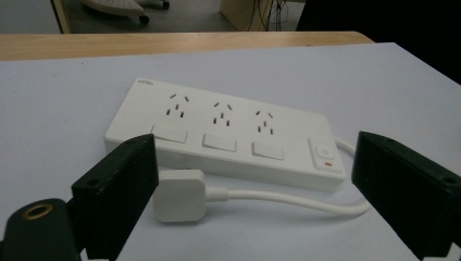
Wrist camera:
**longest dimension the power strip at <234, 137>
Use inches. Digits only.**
8.2

